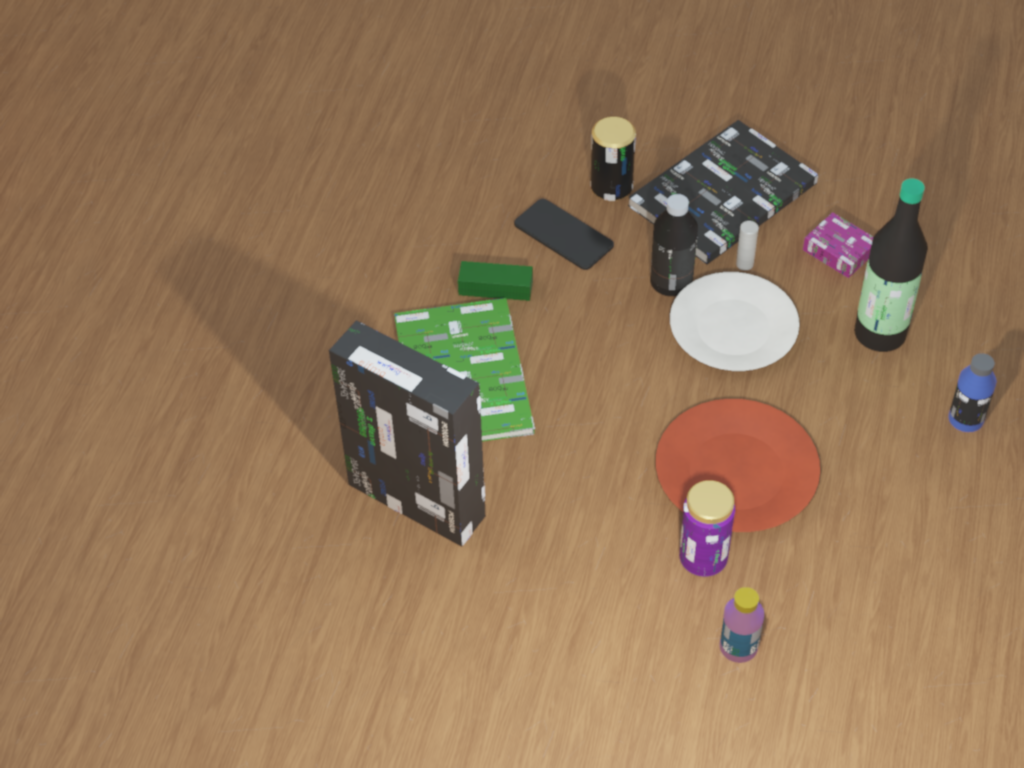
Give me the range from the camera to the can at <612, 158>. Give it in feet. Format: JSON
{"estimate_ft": 9.0}
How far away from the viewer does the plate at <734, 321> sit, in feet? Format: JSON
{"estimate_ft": 8.8}
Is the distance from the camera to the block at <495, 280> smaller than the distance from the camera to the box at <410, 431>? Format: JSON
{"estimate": false}
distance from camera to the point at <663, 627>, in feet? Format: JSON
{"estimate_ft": 7.8}
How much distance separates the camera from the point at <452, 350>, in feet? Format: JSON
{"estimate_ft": 8.7}
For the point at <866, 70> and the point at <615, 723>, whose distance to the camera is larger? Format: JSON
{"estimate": "point at <866, 70>"}
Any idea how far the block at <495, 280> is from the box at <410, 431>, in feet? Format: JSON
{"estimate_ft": 1.5}
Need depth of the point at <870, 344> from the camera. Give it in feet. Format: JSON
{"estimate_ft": 8.7}
